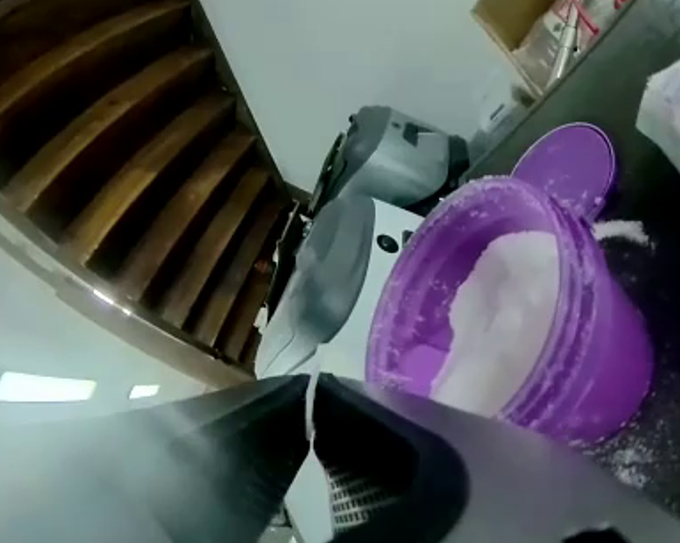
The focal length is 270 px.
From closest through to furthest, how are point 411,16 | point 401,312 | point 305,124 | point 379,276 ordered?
point 401,312 < point 379,276 < point 411,16 < point 305,124

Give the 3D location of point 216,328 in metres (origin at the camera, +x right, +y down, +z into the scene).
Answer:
(-0.676, 0.325, 1.394)

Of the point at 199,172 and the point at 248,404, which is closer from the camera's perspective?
the point at 248,404

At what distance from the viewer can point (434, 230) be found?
8.54 inches

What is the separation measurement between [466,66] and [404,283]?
50.19 inches

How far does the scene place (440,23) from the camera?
82.3 cm

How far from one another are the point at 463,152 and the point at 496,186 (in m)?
1.110

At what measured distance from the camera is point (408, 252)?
234 millimetres

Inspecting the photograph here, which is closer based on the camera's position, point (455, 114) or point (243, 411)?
point (243, 411)

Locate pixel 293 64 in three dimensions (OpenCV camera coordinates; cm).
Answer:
(-22.0, -100.9, 107.1)

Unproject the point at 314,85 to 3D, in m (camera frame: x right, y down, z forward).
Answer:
(-0.120, -0.934, 1.156)

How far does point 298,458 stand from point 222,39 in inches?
62.72

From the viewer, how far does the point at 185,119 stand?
1.041 m

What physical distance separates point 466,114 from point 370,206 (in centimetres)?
95.6

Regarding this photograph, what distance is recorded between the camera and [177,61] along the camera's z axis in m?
0.870

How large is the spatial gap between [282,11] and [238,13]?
221mm

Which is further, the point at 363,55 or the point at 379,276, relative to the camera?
the point at 363,55

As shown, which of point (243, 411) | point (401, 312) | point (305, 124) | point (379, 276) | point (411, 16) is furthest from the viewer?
point (305, 124)

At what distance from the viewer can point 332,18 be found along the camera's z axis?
2.862 ft

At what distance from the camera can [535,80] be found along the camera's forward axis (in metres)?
0.488

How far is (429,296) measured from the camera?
244mm

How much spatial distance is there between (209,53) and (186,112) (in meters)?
0.322

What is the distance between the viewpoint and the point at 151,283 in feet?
3.281
